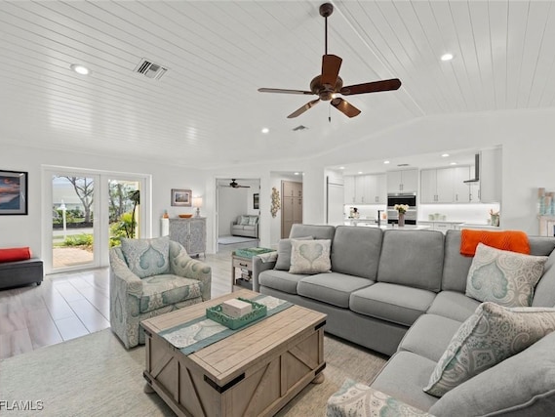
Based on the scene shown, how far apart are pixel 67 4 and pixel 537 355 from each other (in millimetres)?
2916

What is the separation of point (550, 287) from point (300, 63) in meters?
2.58

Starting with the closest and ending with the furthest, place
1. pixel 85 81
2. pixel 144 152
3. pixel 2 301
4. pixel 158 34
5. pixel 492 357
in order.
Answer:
pixel 492 357 → pixel 158 34 → pixel 85 81 → pixel 2 301 → pixel 144 152

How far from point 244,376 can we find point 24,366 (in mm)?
2024

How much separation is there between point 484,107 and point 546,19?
228 cm

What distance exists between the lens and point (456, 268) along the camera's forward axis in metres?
2.37

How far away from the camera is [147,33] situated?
2114mm

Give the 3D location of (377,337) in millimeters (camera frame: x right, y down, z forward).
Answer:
(840, 1075, 2220)

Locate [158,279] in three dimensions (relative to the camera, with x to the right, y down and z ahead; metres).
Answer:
(-1.27, 0.77, 2.96)

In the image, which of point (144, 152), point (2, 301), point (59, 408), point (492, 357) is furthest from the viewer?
point (144, 152)

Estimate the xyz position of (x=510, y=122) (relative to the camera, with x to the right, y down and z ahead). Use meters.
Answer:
(3.53, -1.29, 3.95)

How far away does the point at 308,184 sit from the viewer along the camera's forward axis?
6.60m

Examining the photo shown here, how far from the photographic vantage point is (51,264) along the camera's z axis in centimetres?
520

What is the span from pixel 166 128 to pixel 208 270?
8.27ft

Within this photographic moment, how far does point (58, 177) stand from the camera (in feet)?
17.3

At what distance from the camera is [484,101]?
12.0 ft

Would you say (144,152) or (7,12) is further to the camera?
(144,152)

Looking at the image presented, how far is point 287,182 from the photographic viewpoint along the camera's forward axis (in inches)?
342

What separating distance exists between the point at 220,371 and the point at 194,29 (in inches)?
91.6

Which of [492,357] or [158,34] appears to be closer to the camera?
[492,357]

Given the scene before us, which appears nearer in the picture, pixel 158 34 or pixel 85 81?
pixel 158 34

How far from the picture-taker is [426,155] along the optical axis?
489 cm

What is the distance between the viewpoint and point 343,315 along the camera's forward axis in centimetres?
244
